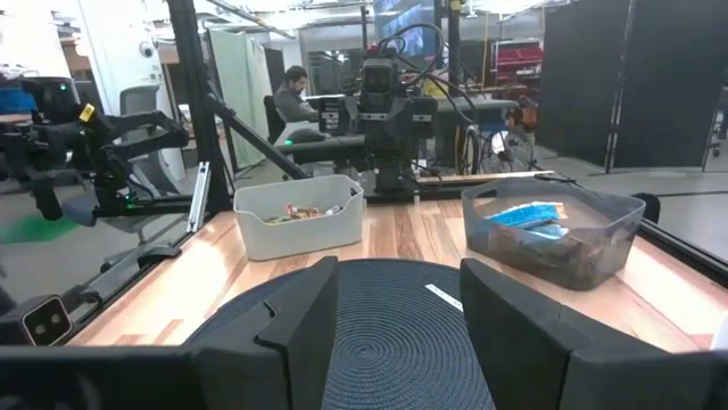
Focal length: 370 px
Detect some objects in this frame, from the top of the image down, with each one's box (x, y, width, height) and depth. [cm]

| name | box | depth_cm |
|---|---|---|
| black partition panel | [614, 0, 114, 167] | 344.1 |
| black partition panel | [537, 0, 92, 165] | 406.1 |
| green curtain | [210, 31, 62, 136] | 428.4 |
| black partition panel | [265, 48, 21, 44] | 462.3 |
| gray translucent plastic bin | [234, 175, 129, 86] | 53.5 |
| gray translucent plastic bin | [462, 178, 183, 112] | 51.8 |
| black round placemat | [185, 260, 310, 150] | 35.8 |

